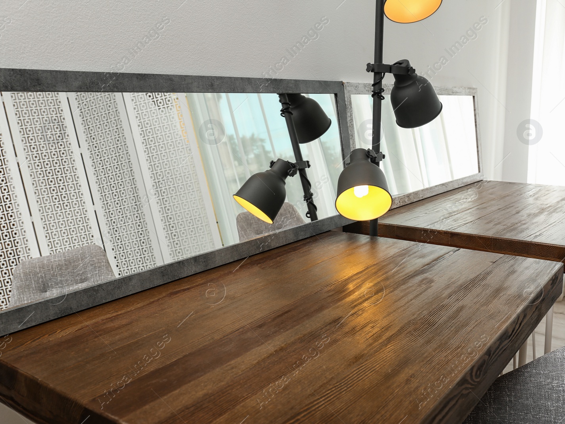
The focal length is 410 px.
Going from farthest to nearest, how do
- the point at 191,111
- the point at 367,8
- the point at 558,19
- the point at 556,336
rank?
the point at 558,19 > the point at 556,336 > the point at 367,8 > the point at 191,111

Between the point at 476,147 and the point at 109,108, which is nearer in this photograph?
the point at 109,108

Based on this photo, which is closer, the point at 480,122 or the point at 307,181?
the point at 307,181

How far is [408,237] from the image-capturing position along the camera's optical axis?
1.49 metres

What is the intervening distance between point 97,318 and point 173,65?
0.70 m

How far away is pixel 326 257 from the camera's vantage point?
1182mm

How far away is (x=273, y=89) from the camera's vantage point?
1351 mm

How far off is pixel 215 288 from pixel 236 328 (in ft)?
0.77

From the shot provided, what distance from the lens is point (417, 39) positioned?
7.00ft

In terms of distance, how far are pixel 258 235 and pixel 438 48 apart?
173 cm

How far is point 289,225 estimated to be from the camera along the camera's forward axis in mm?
1368

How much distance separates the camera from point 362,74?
1.81 m

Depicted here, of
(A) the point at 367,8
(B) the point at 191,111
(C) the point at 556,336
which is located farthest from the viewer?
(C) the point at 556,336

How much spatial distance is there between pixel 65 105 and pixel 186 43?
42cm

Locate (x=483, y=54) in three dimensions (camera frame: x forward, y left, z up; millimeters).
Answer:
(2678, -1313, 1029)

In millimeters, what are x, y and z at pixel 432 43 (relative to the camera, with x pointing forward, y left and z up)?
(2251, -824, 924)

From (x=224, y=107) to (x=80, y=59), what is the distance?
0.38 meters

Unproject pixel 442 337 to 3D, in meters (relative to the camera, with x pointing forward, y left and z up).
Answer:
(0.71, -0.28, -0.22)

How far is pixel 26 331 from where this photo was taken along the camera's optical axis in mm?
832

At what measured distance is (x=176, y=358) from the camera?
69 centimetres

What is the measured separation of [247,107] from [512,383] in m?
0.98

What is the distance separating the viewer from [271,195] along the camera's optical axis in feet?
3.37

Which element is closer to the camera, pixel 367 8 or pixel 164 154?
pixel 164 154
